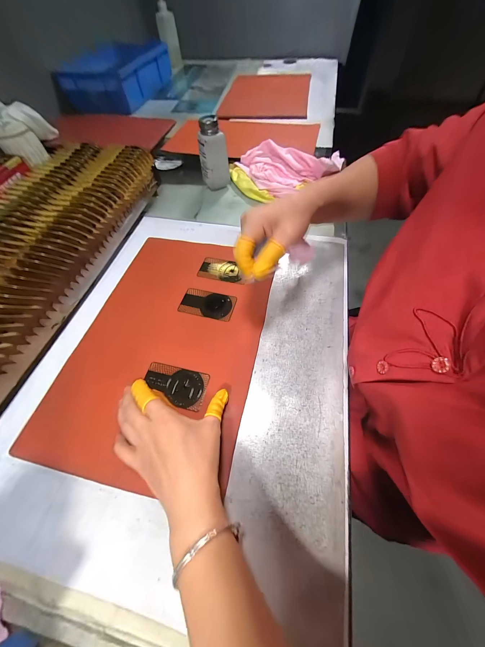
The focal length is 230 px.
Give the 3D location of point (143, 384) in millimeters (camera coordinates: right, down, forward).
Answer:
(-115, 71, 263)

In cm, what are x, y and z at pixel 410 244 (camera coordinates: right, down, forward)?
(15.4, -7.2, 20.8)

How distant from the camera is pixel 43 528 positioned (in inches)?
9.19

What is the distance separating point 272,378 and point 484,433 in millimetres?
200

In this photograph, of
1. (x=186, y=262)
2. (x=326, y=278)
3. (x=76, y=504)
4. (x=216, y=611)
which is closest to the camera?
(x=216, y=611)

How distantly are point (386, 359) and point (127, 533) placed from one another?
1.004 ft

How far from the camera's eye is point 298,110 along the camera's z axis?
3.083 feet

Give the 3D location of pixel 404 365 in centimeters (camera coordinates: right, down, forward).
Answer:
(13.9, 3.6, 19.5)

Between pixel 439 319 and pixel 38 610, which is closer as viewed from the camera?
pixel 439 319

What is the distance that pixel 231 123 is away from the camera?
0.72 meters

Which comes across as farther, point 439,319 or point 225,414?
point 225,414

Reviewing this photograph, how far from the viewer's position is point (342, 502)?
9.19 inches

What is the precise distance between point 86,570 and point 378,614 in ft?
3.40

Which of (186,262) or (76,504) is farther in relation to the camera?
(186,262)

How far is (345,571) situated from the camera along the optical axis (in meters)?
0.21

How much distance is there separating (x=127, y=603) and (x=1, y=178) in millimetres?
875

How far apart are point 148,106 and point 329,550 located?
1.26 metres

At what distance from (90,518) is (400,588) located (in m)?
1.13

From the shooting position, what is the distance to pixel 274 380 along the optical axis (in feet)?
0.99

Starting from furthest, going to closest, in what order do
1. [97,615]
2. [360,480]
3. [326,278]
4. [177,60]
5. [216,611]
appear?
[177,60], [326,278], [360,480], [97,615], [216,611]

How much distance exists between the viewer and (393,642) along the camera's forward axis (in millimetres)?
672

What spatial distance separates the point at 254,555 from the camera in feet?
0.71

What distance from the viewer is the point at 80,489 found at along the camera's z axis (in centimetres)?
25.0
